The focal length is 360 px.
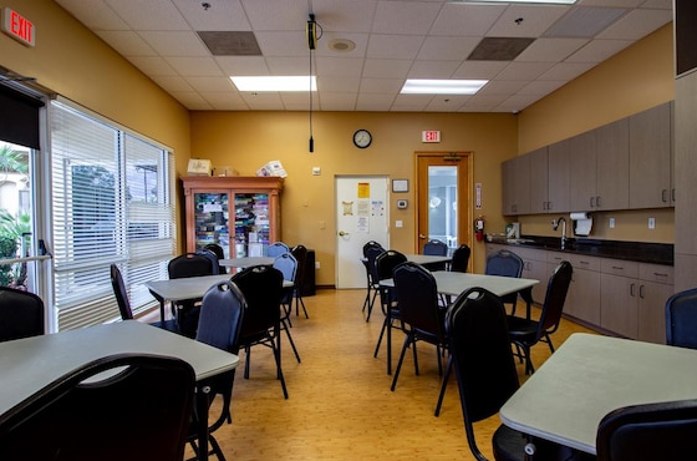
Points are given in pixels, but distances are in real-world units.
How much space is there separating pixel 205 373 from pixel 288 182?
5.35 metres

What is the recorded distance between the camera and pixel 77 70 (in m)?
3.38

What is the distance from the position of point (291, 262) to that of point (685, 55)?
354cm

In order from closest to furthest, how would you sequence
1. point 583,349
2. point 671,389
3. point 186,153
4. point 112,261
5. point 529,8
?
1. point 671,389
2. point 583,349
3. point 529,8
4. point 112,261
5. point 186,153

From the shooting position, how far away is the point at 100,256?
376 cm

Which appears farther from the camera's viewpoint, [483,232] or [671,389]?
[483,232]

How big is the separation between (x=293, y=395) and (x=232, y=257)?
11.9ft

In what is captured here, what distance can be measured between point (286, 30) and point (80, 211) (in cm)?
273

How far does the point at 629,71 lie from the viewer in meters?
4.14

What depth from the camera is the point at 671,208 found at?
3.64 m

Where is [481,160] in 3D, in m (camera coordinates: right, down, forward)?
(2.40, -1.28, 6.50)

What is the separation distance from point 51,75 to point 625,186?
568 cm

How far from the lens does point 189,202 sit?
5654 millimetres

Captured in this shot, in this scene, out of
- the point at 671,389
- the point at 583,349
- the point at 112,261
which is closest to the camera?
the point at 671,389

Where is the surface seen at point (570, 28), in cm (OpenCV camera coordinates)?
(228, -207, 369)

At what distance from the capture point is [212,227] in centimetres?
585

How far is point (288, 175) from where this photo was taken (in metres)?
6.32

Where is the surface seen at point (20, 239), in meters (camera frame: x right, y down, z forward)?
(-2.68, 0.08, 2.90)

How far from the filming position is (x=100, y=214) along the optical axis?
3.80 m

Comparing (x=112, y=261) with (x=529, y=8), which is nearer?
(x=529, y=8)

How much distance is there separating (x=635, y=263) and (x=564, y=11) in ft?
8.11

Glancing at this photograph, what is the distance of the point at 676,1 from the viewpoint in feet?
9.09

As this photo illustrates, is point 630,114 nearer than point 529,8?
No
